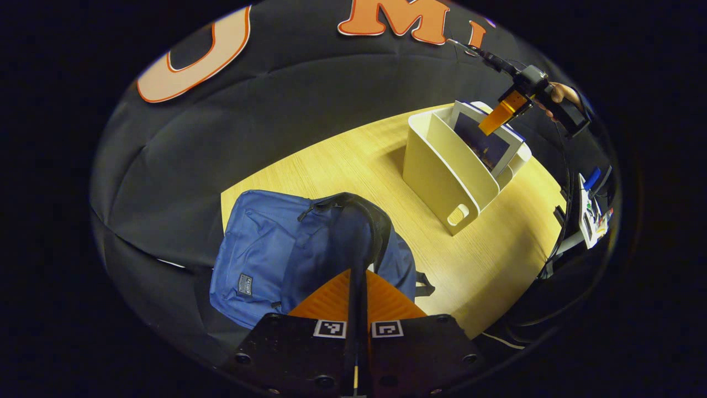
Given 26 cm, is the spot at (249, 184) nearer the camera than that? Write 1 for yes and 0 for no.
0
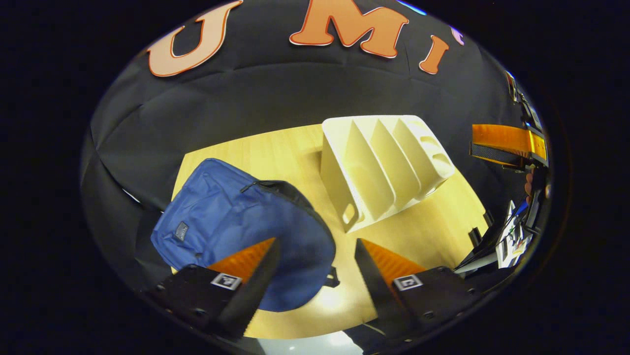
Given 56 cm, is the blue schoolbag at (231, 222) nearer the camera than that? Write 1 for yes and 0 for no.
1
